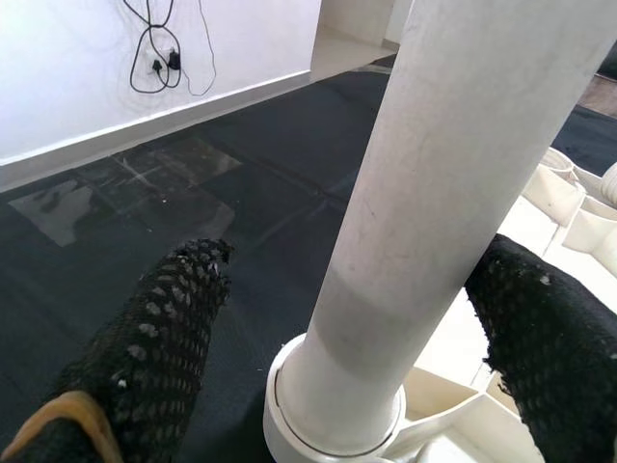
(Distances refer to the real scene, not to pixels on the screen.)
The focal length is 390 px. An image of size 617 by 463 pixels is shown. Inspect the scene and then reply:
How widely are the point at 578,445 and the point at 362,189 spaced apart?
59mm

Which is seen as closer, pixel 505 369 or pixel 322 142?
pixel 505 369

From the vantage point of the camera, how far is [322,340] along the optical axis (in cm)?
11.1

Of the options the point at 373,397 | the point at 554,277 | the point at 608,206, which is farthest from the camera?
the point at 608,206

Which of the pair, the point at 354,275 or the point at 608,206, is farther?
the point at 608,206

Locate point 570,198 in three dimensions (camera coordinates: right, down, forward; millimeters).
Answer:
(210, -23, 309)

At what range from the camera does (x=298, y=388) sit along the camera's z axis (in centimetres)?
12.8

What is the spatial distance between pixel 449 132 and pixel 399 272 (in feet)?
0.104

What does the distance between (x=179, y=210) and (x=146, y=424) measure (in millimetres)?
208

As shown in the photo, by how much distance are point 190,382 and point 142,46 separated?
60.96 inches

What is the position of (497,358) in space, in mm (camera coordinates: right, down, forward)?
(40, 28, 82)

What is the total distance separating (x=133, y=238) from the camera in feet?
0.754

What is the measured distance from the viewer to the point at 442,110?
0.233 ft

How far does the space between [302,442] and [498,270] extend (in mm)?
90

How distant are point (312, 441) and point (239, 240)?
0.461 feet

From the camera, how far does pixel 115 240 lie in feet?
0.740

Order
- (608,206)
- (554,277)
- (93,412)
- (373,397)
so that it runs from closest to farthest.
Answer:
(93,412), (554,277), (373,397), (608,206)

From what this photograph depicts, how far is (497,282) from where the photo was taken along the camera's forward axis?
0.270 ft

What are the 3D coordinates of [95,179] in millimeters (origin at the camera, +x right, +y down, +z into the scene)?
(-143, -32, 262)

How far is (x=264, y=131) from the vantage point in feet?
1.173

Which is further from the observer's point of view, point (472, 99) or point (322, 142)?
point (322, 142)

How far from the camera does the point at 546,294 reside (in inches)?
2.82

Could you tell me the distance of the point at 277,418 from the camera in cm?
13.3
